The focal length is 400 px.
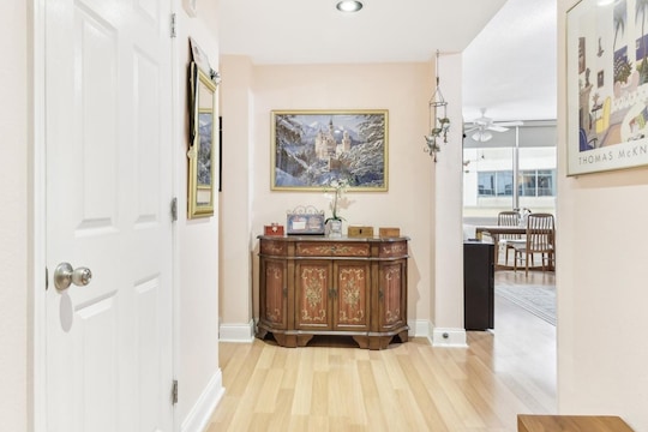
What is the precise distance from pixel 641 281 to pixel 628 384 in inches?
12.1

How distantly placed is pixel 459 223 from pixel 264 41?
2270 mm

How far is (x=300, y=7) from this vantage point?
8.79 feet

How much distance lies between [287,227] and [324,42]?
1.64 m

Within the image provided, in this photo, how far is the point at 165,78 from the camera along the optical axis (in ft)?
5.53

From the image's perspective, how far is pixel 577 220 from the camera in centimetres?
139

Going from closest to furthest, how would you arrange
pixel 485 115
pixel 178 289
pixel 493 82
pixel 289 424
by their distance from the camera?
1. pixel 178 289
2. pixel 289 424
3. pixel 493 82
4. pixel 485 115

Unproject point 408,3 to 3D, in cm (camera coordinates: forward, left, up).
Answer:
(264, -56, 141)

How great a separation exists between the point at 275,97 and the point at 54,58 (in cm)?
297

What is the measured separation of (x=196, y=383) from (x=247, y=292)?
146 cm

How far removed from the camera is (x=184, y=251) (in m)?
1.92

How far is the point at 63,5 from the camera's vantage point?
3.29 feet

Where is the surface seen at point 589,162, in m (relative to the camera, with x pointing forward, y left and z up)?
(1.29, -0.84, 0.17)

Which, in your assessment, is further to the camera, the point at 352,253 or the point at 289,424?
the point at 352,253

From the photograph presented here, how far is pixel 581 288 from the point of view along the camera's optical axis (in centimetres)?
138

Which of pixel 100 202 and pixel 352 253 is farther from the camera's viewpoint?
pixel 352 253

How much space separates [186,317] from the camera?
199 centimetres

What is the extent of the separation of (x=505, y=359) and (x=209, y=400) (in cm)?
229

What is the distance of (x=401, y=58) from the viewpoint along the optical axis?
3.68 meters

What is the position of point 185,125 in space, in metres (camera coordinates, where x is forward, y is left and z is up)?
(1.92, 0.67, 0.44)

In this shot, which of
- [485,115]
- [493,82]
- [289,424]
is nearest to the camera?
[289,424]

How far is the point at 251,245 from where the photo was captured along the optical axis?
370 centimetres

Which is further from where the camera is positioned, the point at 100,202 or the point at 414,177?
the point at 414,177
